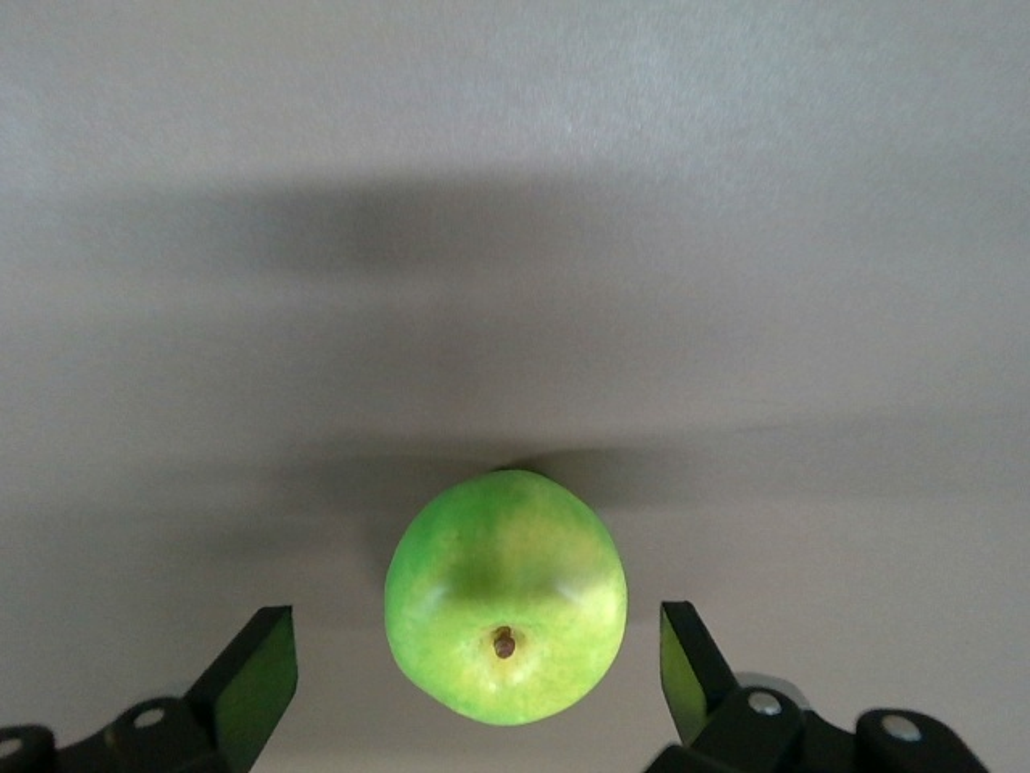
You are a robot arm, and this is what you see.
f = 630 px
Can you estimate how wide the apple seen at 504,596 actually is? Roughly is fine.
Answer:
8 cm
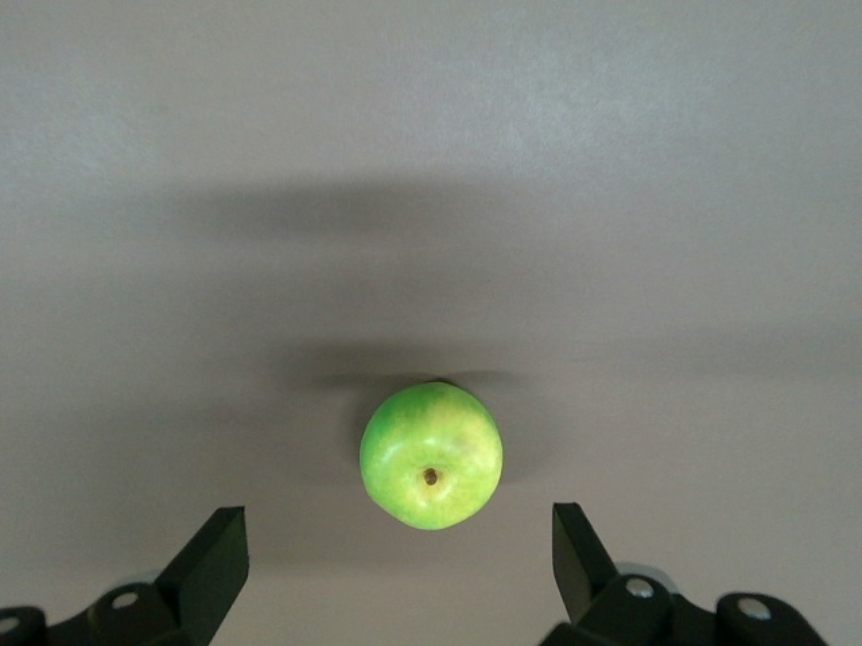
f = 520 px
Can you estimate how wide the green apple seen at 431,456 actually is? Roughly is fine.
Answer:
8 cm
